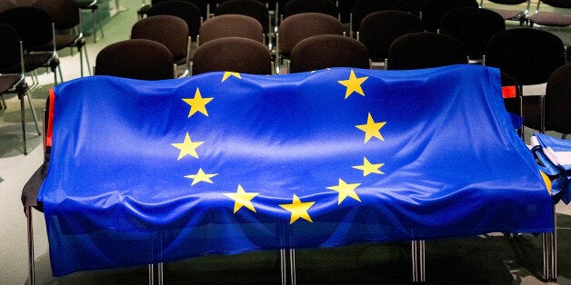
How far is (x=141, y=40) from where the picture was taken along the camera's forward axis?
5.41m

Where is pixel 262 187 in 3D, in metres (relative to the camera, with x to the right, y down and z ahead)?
(-0.13, 0.26, 3.97)

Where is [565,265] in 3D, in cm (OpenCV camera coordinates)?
(178, 78, 434)

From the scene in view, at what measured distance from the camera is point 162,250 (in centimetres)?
378

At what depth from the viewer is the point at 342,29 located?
6.34 meters

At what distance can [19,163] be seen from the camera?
5.92 metres

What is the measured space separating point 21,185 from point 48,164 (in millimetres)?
1511

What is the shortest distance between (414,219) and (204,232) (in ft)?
3.84

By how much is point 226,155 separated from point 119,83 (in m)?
0.91

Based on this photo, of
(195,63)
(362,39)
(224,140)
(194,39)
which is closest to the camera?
(224,140)

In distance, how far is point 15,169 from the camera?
19.1 ft

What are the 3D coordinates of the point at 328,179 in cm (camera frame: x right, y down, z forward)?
(26, 22, 405)

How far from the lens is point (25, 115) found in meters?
6.93

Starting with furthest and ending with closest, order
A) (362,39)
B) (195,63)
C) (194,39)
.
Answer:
(194,39) → (362,39) → (195,63)

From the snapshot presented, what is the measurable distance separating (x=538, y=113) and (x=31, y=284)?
3814mm

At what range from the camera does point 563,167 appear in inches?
159

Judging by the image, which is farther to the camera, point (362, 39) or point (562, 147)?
point (362, 39)

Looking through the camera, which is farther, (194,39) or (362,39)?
(194,39)

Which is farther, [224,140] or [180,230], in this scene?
[224,140]

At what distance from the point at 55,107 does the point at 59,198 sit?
86 centimetres

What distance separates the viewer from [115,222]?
147 inches

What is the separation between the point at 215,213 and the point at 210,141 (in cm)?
79

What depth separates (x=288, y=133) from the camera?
14.8 feet
